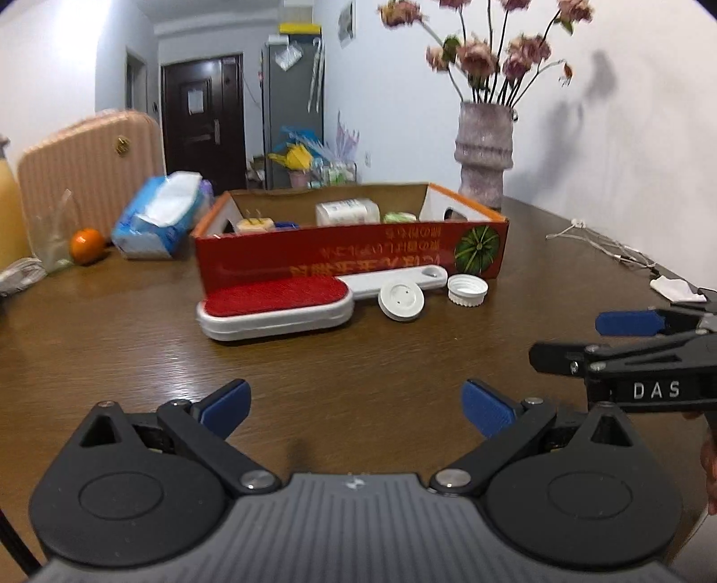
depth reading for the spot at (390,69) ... 1.44 metres
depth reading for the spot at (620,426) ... 0.07 metres
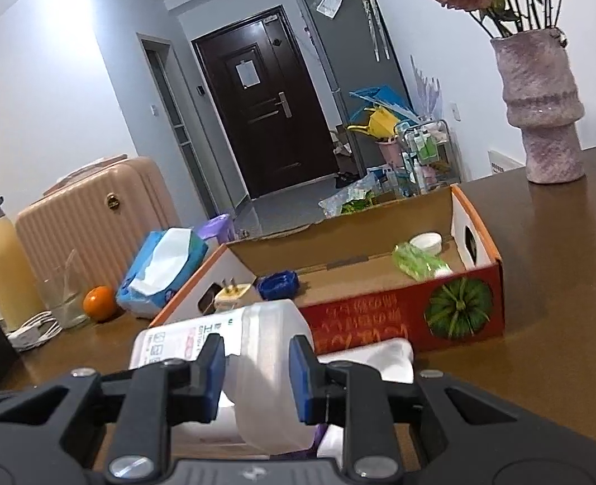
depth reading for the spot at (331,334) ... 0.34 metres
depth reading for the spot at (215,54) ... 4.56 metres
